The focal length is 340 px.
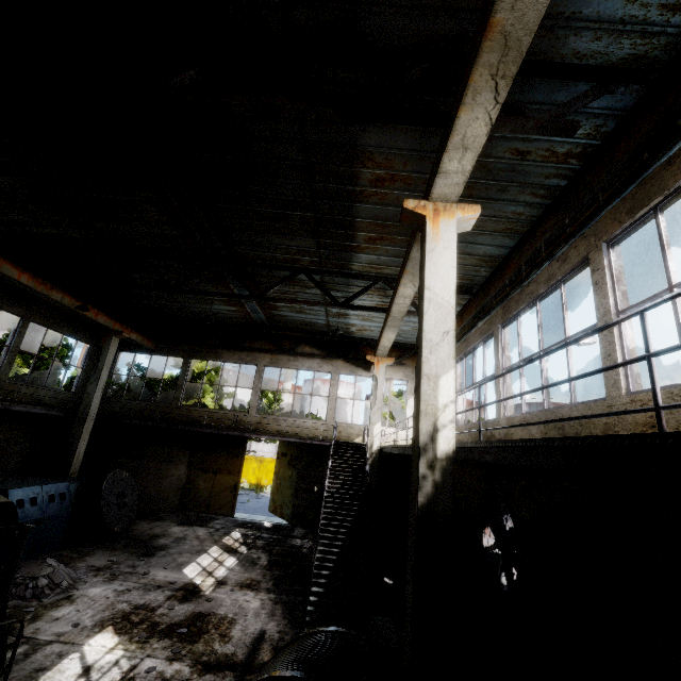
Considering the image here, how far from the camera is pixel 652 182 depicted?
490 cm

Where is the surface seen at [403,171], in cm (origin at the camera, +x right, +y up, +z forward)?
(136, 363, 732)

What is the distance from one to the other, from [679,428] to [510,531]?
4908mm

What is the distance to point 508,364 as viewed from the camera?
9383mm

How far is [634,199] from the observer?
520 centimetres

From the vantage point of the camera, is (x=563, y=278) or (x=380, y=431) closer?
(x=563, y=278)

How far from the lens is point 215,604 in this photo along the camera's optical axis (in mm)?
7984

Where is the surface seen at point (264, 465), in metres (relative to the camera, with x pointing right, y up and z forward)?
(-6.78, -11.14, 30.34)

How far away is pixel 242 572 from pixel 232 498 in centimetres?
735

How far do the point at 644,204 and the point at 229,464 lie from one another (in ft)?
59.0

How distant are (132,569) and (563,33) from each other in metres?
14.5

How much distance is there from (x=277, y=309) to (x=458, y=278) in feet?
27.6

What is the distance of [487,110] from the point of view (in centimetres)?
404

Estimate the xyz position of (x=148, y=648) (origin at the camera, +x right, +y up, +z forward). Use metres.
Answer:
(-3.47, -5.57, 6.15)

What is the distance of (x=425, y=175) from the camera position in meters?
7.33

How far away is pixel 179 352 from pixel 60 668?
14824 millimetres

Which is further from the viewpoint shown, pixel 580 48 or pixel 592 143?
pixel 592 143

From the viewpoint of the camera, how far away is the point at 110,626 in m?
6.70

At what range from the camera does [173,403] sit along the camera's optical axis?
18.0m

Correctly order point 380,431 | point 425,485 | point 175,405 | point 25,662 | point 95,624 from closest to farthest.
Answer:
point 425,485
point 25,662
point 95,624
point 380,431
point 175,405

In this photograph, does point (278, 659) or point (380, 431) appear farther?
point (380, 431)

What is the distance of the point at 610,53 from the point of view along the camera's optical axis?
483 centimetres

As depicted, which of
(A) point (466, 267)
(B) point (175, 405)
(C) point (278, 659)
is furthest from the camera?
(B) point (175, 405)
